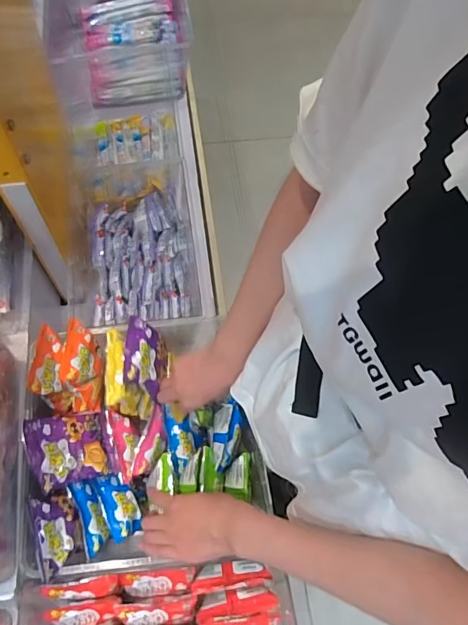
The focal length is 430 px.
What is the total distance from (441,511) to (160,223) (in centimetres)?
63.7

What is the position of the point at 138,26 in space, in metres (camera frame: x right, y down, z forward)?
(-0.236, -0.702, 1.041)

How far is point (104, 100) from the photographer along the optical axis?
3.201 feet

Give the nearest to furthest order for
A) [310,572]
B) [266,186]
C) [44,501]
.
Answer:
[310,572] < [44,501] < [266,186]

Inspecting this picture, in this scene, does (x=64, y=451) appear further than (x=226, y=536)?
Yes

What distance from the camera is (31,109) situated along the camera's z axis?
91.5 cm

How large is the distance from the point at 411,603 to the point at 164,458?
33.5 cm

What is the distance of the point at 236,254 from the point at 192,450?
55.94 inches

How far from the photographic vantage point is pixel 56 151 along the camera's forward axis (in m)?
0.916

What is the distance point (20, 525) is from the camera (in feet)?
1.605

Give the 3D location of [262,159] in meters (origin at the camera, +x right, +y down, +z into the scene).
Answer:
(0.124, -0.695, 1.984)

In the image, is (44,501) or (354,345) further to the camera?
(44,501)

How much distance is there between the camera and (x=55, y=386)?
56.1 cm

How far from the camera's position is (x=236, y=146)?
199.7 cm

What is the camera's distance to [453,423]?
0.729 feet

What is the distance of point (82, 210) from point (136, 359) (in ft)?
1.139

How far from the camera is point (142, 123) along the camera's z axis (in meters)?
0.897

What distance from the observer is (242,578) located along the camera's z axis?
52.8cm

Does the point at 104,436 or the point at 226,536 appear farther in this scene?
the point at 104,436

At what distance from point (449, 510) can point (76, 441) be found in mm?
436

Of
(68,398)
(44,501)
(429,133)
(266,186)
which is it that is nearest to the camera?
(429,133)

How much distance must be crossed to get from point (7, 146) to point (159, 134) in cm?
48.6

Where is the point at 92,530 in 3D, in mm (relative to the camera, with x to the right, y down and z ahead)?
(-180, 276, 533)
